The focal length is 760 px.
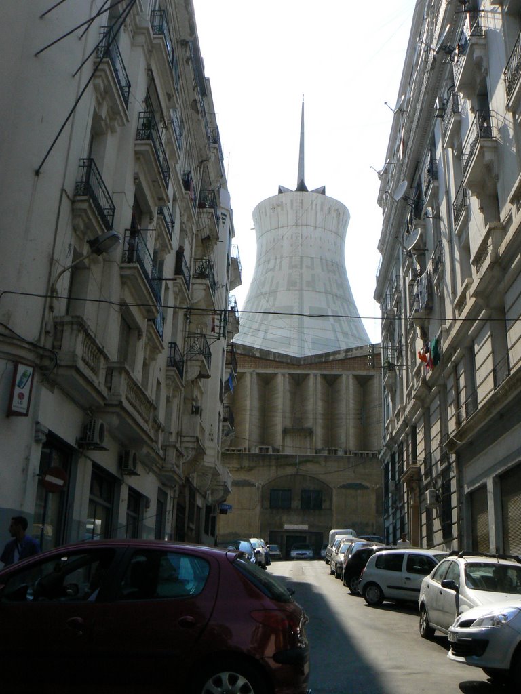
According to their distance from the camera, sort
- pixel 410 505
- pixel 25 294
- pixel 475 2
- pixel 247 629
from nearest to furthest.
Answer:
pixel 247 629
pixel 25 294
pixel 475 2
pixel 410 505

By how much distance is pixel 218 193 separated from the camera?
1475 inches

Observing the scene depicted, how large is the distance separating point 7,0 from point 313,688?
12.4 meters

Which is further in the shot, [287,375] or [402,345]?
[287,375]

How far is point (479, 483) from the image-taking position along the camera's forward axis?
67.8 feet

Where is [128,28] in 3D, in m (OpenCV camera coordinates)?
(-3.30, -7.97, 19.00)

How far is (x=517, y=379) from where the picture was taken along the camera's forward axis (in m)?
16.4

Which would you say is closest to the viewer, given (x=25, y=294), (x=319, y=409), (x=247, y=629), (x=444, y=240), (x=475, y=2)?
(x=247, y=629)

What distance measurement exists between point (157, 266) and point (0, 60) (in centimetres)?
946

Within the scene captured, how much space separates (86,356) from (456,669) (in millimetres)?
8422

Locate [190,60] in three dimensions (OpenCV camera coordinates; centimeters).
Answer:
(-244, -1004, 2659)

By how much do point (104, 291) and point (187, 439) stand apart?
40.8 ft

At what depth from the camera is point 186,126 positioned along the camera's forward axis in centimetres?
2806

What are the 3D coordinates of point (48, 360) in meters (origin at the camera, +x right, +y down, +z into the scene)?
(-3.66, 0.23, 13.11)

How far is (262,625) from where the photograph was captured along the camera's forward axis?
6.13 meters

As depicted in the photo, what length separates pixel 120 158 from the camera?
18344mm

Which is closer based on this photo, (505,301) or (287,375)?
(505,301)

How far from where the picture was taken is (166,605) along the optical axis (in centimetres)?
622

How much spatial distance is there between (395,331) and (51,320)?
29.5 m

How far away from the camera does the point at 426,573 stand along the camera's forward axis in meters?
17.6

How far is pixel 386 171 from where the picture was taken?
44.0 meters

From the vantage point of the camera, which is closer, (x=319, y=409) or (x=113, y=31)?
(x=113, y=31)

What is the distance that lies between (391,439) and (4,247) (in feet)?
100
